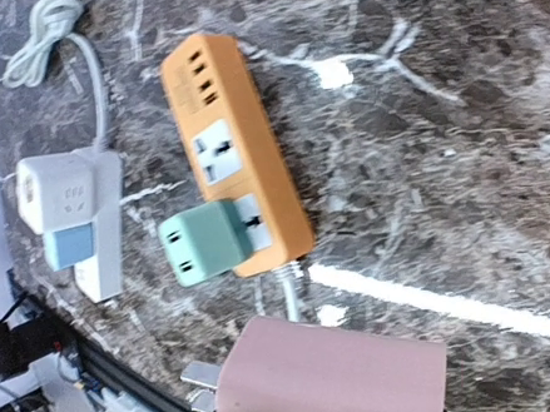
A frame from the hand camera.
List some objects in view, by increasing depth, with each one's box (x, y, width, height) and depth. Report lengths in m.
mint green plug adapter: [158, 200, 95, 87]; 0.233 m
orange power strip: [162, 34, 152, 243]; 0.254 m
light blue plug adapter: [43, 223, 52, 47]; 0.342 m
white power strip: [74, 148, 49, 155]; 0.389 m

